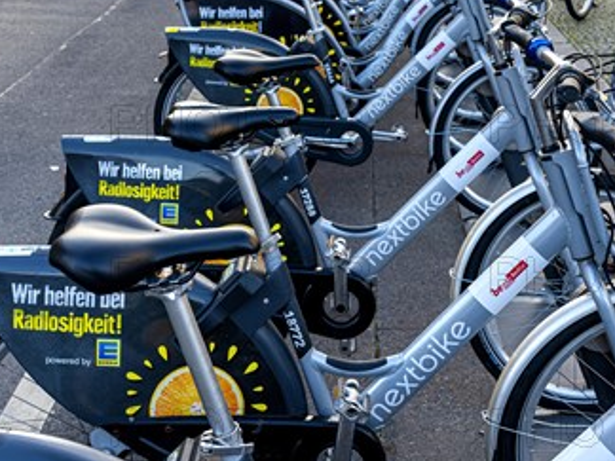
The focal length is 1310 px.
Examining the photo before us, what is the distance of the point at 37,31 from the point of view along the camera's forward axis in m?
10.4

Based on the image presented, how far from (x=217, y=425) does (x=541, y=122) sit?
3.66 feet

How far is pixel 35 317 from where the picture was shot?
126 inches

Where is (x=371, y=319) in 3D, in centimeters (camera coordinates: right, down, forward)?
(21, 29, 427)

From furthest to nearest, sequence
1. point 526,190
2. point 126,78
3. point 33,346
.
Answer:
point 126,78 > point 526,190 > point 33,346

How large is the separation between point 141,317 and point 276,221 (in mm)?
1073

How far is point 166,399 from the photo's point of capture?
130 inches

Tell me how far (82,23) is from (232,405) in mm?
7939

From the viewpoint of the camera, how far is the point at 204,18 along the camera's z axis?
6664mm

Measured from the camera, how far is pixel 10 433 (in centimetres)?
221

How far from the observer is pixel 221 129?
3.15 metres

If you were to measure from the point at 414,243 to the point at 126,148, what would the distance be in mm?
2002

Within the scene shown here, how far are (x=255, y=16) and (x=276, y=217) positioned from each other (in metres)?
2.61

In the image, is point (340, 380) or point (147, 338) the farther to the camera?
point (340, 380)

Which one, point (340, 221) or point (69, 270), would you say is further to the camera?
point (340, 221)

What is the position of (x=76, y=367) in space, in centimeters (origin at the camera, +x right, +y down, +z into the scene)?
(-57, 34, 325)

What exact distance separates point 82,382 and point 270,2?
366 cm

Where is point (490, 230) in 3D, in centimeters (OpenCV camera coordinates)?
(55, 0, 396)

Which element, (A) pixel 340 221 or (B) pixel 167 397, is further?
(A) pixel 340 221

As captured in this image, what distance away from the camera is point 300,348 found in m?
3.47

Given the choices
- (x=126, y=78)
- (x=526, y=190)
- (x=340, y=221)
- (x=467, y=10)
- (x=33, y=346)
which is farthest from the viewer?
(x=126, y=78)

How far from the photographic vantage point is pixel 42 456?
2175mm

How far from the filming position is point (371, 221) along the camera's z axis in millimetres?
5954
